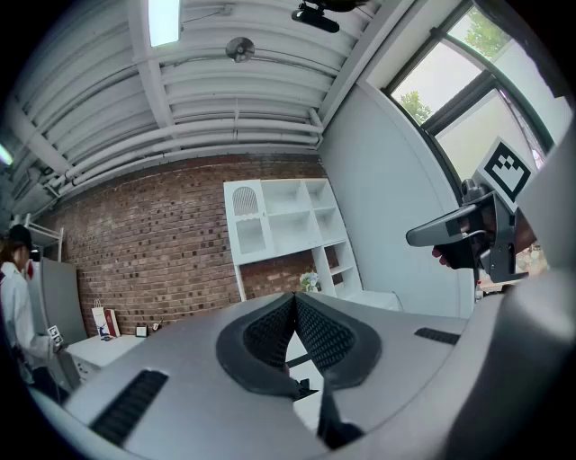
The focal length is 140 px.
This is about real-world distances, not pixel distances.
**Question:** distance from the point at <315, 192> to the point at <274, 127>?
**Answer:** around 32.2 inches

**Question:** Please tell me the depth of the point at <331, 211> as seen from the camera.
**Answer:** around 51.6 inches

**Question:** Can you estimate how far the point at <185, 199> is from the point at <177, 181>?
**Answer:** around 10.2 inches

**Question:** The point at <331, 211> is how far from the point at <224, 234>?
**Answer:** around 41.2 inches

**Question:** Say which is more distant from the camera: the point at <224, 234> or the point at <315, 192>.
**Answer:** the point at <315, 192>

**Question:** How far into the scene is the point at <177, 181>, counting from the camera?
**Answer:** around 44.4 inches

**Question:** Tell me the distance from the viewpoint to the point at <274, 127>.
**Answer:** around 46.1 inches

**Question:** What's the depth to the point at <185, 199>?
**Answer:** around 44.0 inches

